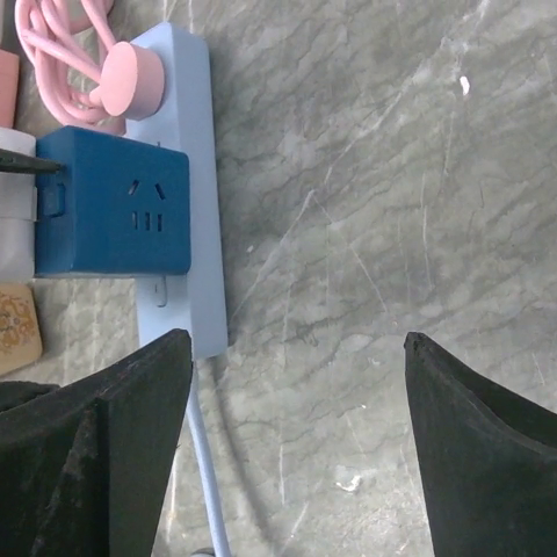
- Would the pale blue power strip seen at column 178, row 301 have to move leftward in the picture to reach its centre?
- no
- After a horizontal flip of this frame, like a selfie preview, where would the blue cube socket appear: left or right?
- right
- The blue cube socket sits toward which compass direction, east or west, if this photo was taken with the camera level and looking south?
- east
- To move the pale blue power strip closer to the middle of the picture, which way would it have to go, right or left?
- right
